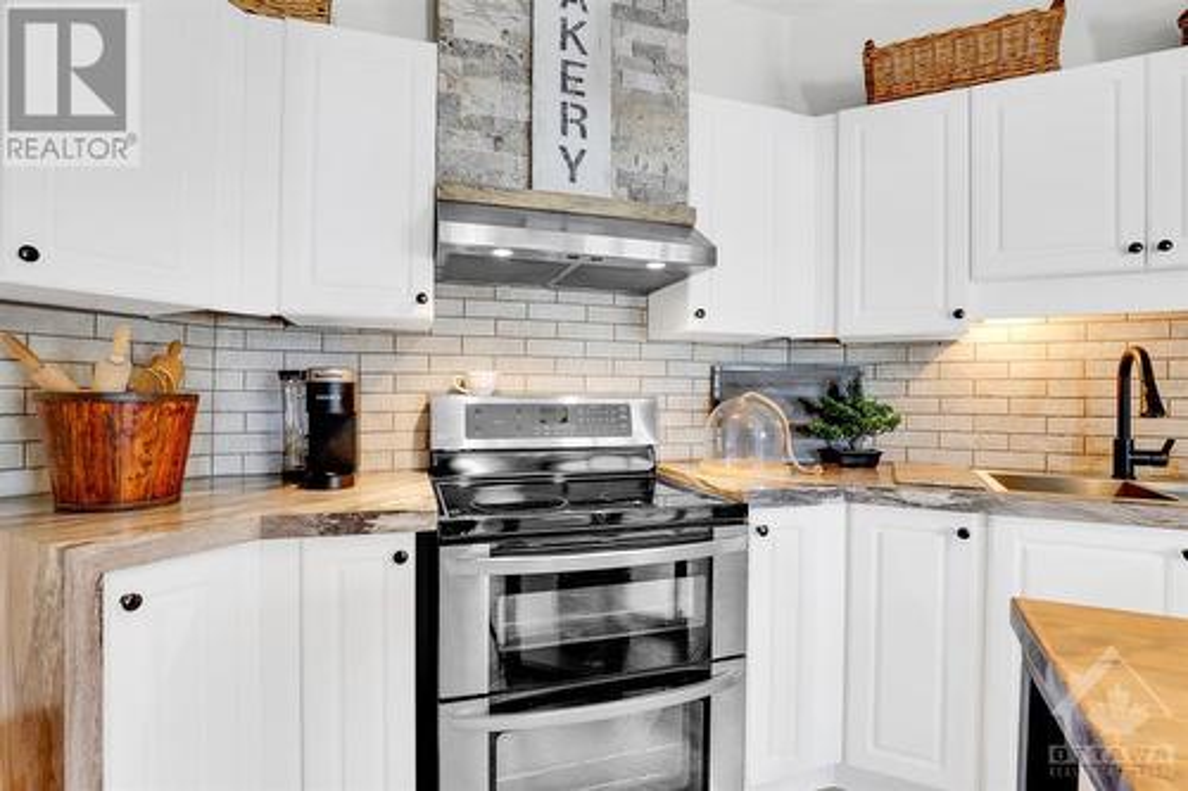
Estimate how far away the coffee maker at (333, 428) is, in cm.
177.3
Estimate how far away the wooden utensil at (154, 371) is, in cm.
162.4
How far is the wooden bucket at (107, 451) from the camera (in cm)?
138.0
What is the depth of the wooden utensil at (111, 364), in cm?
144.7
